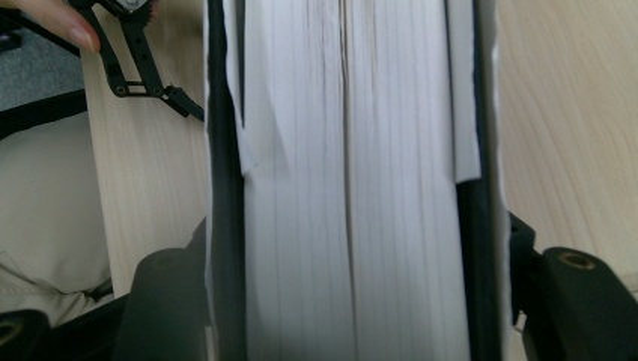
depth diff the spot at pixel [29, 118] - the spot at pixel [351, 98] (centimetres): 36
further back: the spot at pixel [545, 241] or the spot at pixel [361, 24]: spot at pixel [545, 241]
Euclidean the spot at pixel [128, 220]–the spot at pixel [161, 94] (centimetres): 11
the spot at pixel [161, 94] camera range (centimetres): 23
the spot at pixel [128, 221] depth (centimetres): 26
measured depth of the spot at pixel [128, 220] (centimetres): 26
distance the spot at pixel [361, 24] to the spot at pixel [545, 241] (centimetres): 26
